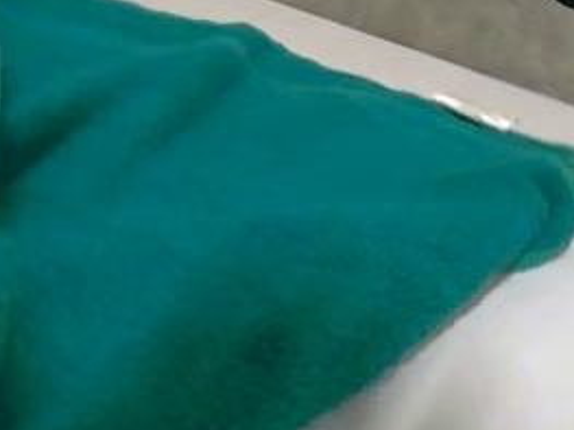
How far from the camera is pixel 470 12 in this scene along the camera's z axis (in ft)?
2.22

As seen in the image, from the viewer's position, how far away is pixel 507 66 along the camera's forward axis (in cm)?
67.8

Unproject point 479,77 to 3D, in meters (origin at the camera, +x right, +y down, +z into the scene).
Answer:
(0.143, -0.103, 0.678)

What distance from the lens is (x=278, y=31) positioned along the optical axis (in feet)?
2.20

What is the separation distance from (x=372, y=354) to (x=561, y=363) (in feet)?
0.22

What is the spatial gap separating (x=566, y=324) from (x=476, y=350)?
4.5 centimetres

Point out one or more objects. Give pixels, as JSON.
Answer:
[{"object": "towel", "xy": [147, 252]}]

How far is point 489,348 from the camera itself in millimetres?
282

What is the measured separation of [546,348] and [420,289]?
4.5 cm

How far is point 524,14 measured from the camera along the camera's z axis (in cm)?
66.1

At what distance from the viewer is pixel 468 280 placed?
0.31 meters

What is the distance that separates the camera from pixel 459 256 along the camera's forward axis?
0.31m

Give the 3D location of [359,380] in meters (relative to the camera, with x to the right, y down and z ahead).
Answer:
(0.020, 0.048, 0.251)

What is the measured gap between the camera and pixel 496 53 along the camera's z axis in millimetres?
678

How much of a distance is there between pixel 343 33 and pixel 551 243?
1.233 ft
